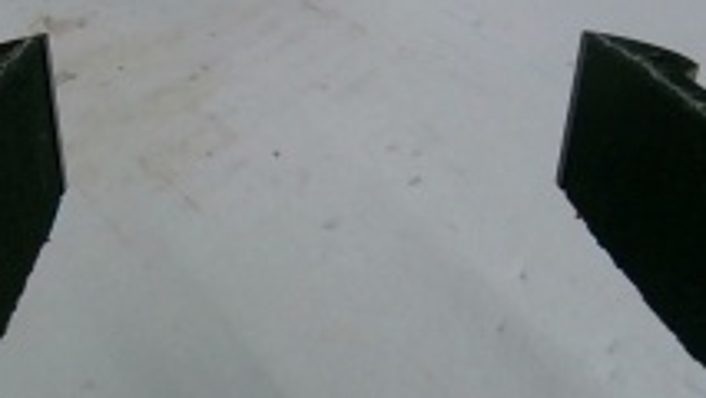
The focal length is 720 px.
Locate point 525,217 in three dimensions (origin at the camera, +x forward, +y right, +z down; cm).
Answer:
(22.7, 5.1, 0.5)

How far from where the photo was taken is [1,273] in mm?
85

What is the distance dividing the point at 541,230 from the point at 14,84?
0.17 m

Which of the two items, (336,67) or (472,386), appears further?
(336,67)

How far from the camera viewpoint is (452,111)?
0.25m

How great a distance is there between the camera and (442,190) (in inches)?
9.05

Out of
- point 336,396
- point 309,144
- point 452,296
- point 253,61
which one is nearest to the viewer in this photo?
point 336,396

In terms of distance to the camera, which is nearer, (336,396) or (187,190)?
(336,396)

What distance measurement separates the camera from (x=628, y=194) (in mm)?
103

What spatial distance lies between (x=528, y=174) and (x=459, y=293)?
53mm

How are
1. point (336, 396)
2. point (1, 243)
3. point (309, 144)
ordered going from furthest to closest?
point (309, 144) > point (336, 396) > point (1, 243)

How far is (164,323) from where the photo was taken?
0.19 m

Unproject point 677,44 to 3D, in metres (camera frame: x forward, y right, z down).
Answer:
(0.289, 0.123, -0.060)

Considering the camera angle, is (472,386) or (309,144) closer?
(472,386)

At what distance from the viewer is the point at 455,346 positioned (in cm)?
19.7

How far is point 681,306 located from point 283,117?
0.16 meters

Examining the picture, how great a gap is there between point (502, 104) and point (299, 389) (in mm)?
126

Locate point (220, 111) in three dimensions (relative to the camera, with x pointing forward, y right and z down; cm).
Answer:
(24.0, -4.5, -3.0)

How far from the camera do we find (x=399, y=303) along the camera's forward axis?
0.666 feet

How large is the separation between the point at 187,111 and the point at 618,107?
164mm

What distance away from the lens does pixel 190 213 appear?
213 millimetres

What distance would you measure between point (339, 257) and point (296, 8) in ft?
0.39

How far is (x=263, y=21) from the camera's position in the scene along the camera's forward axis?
0.27 metres
